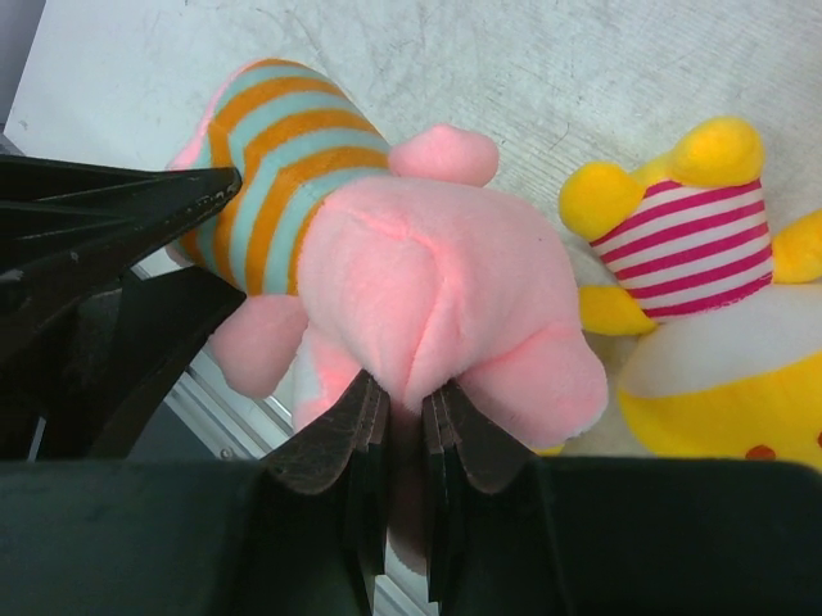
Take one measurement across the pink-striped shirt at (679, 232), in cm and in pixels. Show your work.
Physical size ≈ 6.5 cm
Edge pixels: (667, 181), (700, 312)
Size in the image = √((700 − 667)² + (312 − 181)²) = 135 px
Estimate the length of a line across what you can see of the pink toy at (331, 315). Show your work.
Physical size ≈ 11.0 cm
Edge pixels: (239, 390), (487, 189)
Size in the image = √((487 − 239)² + (390 − 189)²) = 319 px
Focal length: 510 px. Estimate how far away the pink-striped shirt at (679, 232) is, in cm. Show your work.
Distance = focal length × physical size / size in the image = 510 × 6.5 / 135 = 24.6 cm
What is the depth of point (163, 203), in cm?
16.0
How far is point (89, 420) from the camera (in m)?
0.158
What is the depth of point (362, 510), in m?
0.070
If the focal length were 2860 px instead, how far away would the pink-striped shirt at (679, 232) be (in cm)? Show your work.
Distance = focal length × physical size / size in the image = 2860 × 6.5 / 135 = 137.7 cm
